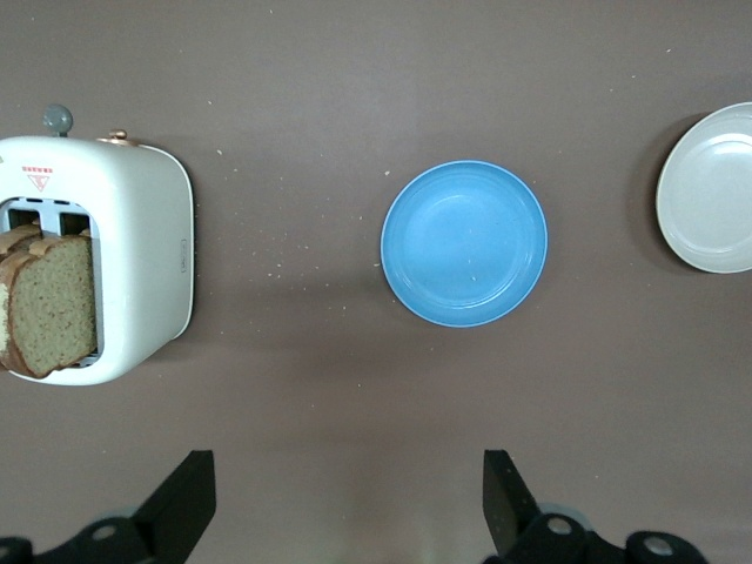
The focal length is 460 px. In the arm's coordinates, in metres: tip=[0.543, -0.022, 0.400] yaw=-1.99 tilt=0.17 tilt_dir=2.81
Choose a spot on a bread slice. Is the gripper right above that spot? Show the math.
Bread slice: pixel (48, 311)
Spot straight below the gripper: (366, 253)
Gap right in the picture ≈ -0.253 m
Gap up in the picture ≈ -0.004 m
Picture right, in the arm's axes = (cos(yaw), sin(yaw)) = (cos(-1.99), sin(-1.99)) = (-0.407, -0.913)
Picture up, in the arm's axes = (-sin(yaw), cos(yaw)) = (0.913, -0.407)
Move = gap right × picture right + gap up × picture up = -0.253 × (-0.407, -0.913) + (-0.004) × (0.913, -0.407) = (0.099, 0.233) m
Target = tip + move = (0.543, -0.022) + (0.099, 0.233) = (0.642, 0.211) m
Length of the move = √(0.099² + 0.233²) = 0.253 m
Lined up (within 0.02 m)? 0.253 ≥ 0.02, so no
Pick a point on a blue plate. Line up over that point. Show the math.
Blue plate: pixel (463, 235)
Spot straight below the gripper: (366, 253)
Gap right in the picture ≈ 0.119 m
Gap up in the picture ≈ 0.021 m
Picture right, in the arm's axes = (cos(yaw), sin(yaw)) = (cos(-1.99), sin(-1.99)) = (-0.407, -0.913)
Picture up, in the arm's axes = (-sin(yaw), cos(yaw)) = (0.913, -0.407)
Move = gap right × picture right + gap up × picture up = 0.119 × (-0.407, -0.913) + 0.021 × (0.913, -0.407) = (-0.029, -0.117) m
Target = tip + move = (0.543, -0.022) + (-0.029, -0.117) = (0.514, -0.139) m
Length of the move = √((-0.029)² + (-0.117)²) = 0.121 m
Lined up already (within 0.02 m)? 0.121 ≥ 0.02, so no
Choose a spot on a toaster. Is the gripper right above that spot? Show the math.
Toaster: pixel (113, 187)
Spot straight below the gripper: (366, 253)
Gap right in the picture ≈ -0.210 m
Gap up in the picture ≈ 0.091 m
Picture right, in the arm's axes = (cos(yaw), sin(yaw)) = (cos(-1.99), sin(-1.99)) = (-0.407, -0.913)
Picture up, in the arm's axes = (-sin(yaw), cos(yaw)) = (0.913, -0.407)
Move = gap right × picture right + gap up × picture up = -0.210 × (-0.407, -0.913) + 0.091 × (0.913, -0.407) = (0.169, 0.155) m
Target = tip + move = (0.543, -0.022) + (0.169, 0.155) = (0.712, 0.133) m
Length of the move = √(0.169² + 0.155²) = 0.229 m
Lined up (within 0.02 m)? 0.229 ≥ 0.02, so no
